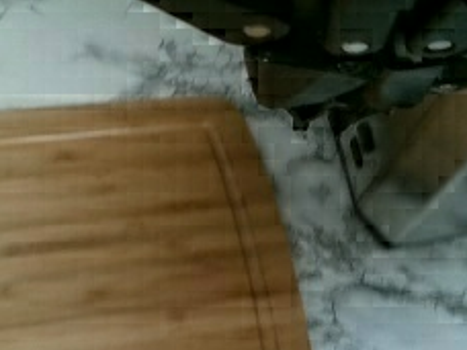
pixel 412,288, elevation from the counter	0 millimetres.
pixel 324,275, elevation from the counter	0 millimetres.
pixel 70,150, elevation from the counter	19 millimetres.
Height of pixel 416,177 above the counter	84 millimetres.
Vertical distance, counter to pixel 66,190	19 millimetres.
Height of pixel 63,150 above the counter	19 millimetres.
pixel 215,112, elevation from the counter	18 millimetres.
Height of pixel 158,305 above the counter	19 millimetres.
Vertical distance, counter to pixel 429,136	111 millimetres.
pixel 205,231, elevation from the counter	18 millimetres.
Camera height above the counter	341 millimetres.
